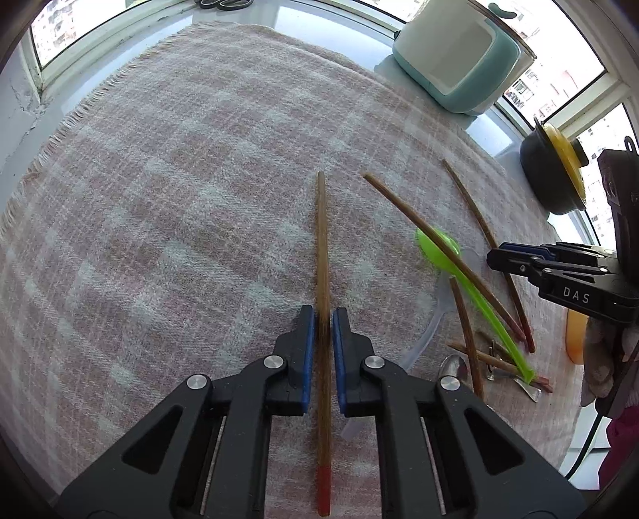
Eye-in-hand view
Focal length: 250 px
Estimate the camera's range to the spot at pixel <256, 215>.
13.3 cm.
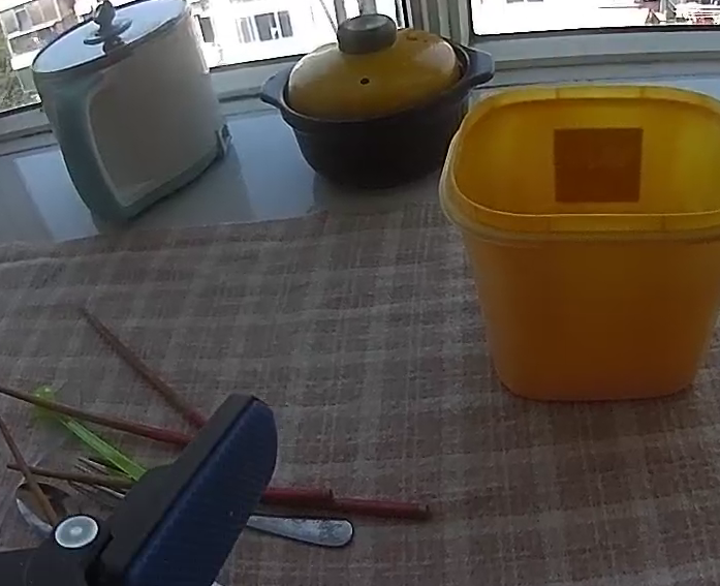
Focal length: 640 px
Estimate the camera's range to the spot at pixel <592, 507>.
29.0 cm.
